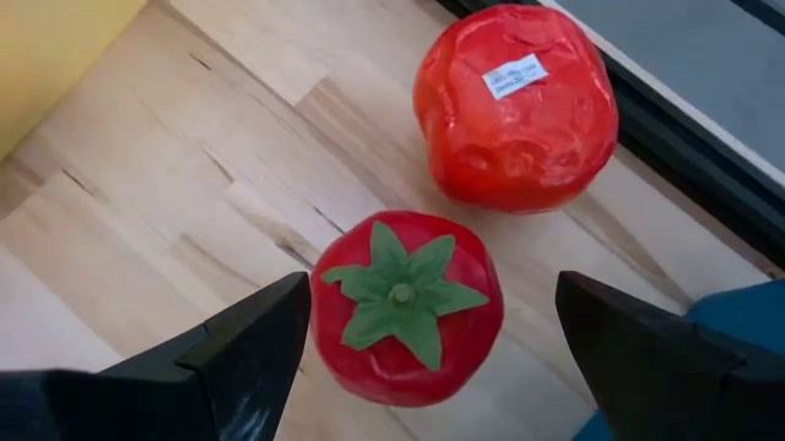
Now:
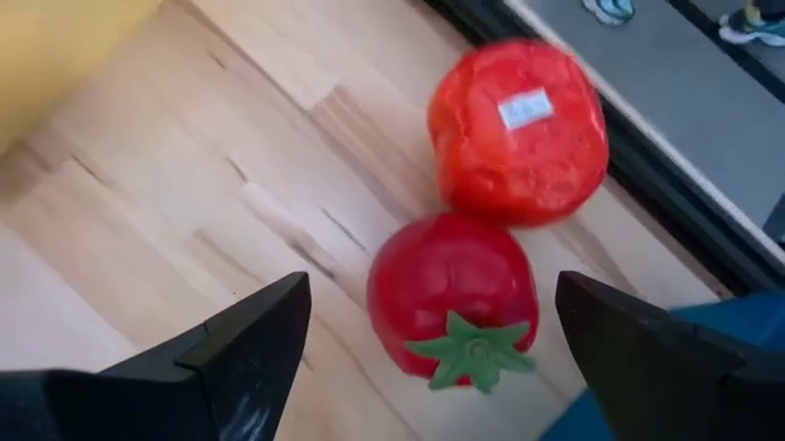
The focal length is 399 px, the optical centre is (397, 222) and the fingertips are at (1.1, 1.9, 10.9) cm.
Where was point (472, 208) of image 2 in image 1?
[466, 194]
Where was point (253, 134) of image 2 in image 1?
[238, 133]
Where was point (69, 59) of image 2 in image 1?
[50, 68]
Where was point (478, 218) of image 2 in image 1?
[474, 204]
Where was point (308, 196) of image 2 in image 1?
[297, 193]
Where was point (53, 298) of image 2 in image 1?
[43, 310]
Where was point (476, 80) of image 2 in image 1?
[458, 50]
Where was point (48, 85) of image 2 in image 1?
[31, 96]
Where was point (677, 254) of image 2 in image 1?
[717, 233]
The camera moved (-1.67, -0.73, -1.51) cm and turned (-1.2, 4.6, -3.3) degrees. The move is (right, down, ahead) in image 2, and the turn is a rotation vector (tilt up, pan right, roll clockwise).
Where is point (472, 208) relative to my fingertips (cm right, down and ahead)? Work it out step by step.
In image 1: (466, 194)
Lens distortion: small
Without the rotation = (466, 194) rotated by (1.2, -4.6, 3.3) degrees = (435, 189)
Shift in x = 435 - 472 = -37 px
Pixels from centre = 435 - 397 = 38 px
Depth = (focal length * move right - pixels from centre * move ahead) / shift = (399 * (-1.67) - 38 * (-1.51)) / (-37) = (-666.33 - (-57.38)) / (-37) = -608.95 / (-37) = 16.5 cm
Right of the camera = (x - centre x) * depth / focal length = (472 - 397) * 16.5 / 399 = 3.1 cm
Down from the camera = (y - centre y) * depth / focal length = (208 - 222) * 16.5 / 399 = -0.6 cm
From the fingertips = (right, down, depth) - fingertips = (3.1, -0.6, 16.5) - (1.1, 1.9, 10.9) = (2.0, -2.5, 5.6) cm
Between the fingers? no
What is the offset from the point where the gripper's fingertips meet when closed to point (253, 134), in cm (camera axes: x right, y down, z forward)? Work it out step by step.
In image 1: (238, 133)
Lens distortion: small
Without the rotation = (238, 133) rotated by (1.2, -4.6, 3.3) degrees = (205, 110)
Shift in x = 205 - 253 = -48 px
Pixels from centre = 205 - 397 = -192 px
Depth = (focal length * move right - pixels from centre * move ahead) / shift = (399 * (-1.67) - (-192) * (-1.51)) / (-48) = (-666.33 - 289.92) / (-48) = -956.25 / (-48) = 19.9 cm
Right of the camera: about -7.3 cm
Down from the camera: about -4.5 cm
From the fingertips = (right, down, depth) - fingertips = (-7.3, -4.5, 19.9) - (1.1, 1.9, 10.9) = (-8.4, -6.4, 9.0) cm
Between the fingers? no
